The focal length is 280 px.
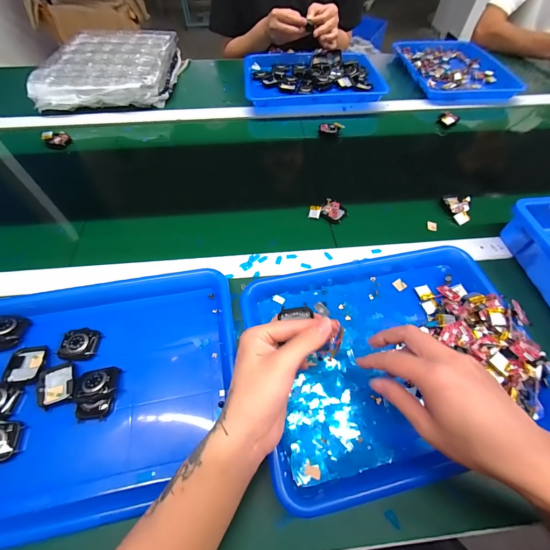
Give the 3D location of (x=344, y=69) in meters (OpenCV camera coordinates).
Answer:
(0.172, -0.505, 0.682)

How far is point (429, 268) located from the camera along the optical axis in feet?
1.324

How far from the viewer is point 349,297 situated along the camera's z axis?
0.386 meters

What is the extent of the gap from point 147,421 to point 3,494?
139 millimetres

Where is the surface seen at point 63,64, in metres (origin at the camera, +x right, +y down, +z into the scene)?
(-0.479, -0.476, 0.621)

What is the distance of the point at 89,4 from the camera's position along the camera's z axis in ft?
4.322

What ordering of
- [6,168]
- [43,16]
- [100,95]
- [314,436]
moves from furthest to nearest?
[43,16]
[6,168]
[100,95]
[314,436]

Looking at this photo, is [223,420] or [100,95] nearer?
[223,420]

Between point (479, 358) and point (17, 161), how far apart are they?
3.356 feet

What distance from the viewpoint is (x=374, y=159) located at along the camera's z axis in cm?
144.2

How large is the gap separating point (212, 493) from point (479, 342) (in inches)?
12.42

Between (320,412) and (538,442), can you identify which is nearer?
(538,442)

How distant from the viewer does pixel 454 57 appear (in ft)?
2.584

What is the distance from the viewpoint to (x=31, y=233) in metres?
0.715

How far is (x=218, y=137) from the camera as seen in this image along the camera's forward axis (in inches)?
25.66

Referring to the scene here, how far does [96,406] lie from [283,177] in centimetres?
100.0

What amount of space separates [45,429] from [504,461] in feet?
1.383

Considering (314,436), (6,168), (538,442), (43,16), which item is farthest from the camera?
(43,16)

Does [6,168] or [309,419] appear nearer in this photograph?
[309,419]

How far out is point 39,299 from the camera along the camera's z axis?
0.388m

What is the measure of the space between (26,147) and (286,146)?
2.557 feet

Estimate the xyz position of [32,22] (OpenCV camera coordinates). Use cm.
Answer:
(-113.8, -118.9, 129.0)

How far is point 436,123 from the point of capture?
0.634 meters
